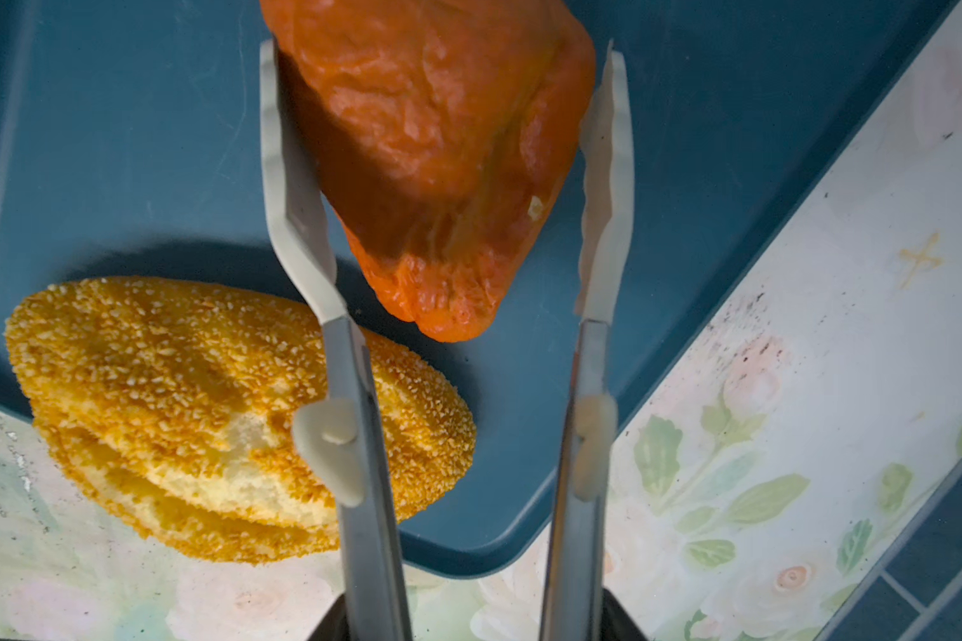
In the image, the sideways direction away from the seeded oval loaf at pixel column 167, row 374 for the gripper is right.
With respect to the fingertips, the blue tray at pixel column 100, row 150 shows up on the left side of the frame.
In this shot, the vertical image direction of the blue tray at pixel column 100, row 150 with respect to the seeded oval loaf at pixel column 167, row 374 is up.
